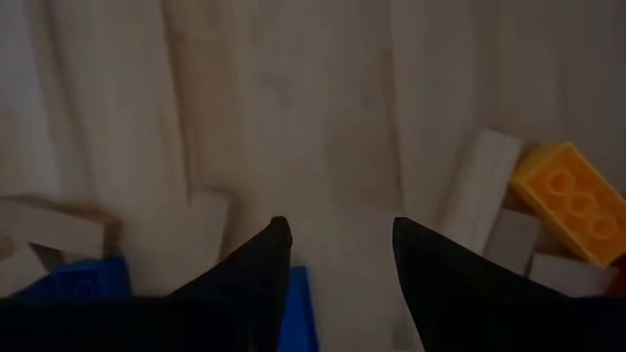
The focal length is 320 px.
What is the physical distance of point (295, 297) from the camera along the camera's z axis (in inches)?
7.43

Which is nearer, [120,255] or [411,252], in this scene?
[411,252]

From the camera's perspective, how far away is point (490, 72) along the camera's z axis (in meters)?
0.186

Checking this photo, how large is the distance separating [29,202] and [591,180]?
0.345 metres

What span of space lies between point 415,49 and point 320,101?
0.210ft

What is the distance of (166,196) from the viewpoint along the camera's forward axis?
210 millimetres

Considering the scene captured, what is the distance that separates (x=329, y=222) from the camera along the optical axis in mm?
204

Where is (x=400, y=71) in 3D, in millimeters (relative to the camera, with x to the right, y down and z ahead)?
(51, -64, 190)

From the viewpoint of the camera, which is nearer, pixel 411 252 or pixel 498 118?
pixel 411 252

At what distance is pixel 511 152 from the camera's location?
18.9 cm

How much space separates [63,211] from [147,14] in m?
0.140

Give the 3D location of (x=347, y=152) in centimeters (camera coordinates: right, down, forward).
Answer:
(2.0, -1.7, 19.8)

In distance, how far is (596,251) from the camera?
0.174 meters

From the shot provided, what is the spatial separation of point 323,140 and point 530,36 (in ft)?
0.442

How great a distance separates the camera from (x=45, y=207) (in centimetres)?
20.7

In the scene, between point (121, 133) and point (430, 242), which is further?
point (121, 133)

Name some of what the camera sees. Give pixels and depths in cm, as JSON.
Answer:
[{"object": "tan wooden block", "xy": [477, 184], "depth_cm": 19.3}, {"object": "blue studded plastic brick", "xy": [299, 312], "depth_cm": 18.6}, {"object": "yellow studded brick", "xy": [571, 201], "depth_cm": 17.2}]

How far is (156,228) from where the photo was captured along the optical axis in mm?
214
